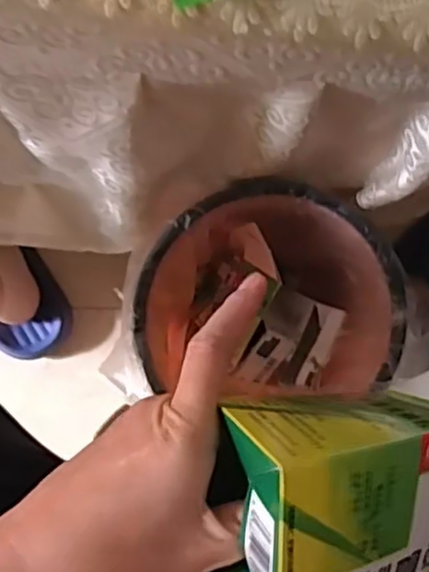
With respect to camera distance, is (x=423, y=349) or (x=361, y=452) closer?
(x=361, y=452)

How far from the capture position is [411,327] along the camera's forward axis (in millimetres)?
562

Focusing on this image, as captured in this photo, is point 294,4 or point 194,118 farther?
point 194,118

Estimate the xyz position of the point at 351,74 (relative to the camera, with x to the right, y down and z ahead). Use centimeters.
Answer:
(7.3, -11.2, 35.7)

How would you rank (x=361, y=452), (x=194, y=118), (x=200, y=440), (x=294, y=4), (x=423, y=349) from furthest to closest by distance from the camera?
(x=423, y=349) → (x=194, y=118) → (x=294, y=4) → (x=200, y=440) → (x=361, y=452)

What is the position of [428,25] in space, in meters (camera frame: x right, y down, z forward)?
(0.095, -0.115, 0.294)

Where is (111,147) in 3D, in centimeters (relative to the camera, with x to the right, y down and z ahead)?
(-6.0, -8.3, 41.6)

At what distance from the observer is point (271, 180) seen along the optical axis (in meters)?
0.533

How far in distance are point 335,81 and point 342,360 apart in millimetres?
302

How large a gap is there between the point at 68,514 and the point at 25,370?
20.79 inches

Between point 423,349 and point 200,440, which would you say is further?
point 423,349

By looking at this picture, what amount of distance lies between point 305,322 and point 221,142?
0.768ft

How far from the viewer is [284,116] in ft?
1.362

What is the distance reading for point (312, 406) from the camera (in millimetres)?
268

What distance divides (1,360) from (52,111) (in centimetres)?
41.2

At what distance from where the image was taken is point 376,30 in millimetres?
294

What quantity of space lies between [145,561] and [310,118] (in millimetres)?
271

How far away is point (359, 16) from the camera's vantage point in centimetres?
29.0

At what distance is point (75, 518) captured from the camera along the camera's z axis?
0.252 meters

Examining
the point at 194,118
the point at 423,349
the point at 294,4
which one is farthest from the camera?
the point at 423,349

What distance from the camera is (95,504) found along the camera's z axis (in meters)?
0.252

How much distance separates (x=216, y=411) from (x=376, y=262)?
327mm

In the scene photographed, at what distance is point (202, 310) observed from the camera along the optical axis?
72.8cm
